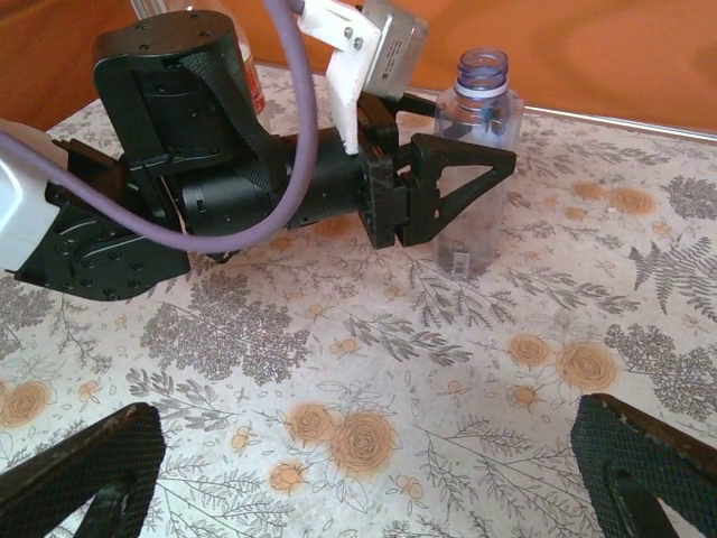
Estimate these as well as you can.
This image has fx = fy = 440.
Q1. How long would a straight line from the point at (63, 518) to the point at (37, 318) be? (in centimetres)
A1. 42.9 cm

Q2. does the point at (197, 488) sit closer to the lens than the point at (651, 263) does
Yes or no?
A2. Yes

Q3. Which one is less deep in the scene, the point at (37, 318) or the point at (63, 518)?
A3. The point at (63, 518)

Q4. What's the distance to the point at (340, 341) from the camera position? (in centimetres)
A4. 35.6 cm

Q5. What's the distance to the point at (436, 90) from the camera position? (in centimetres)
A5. 61.9 cm

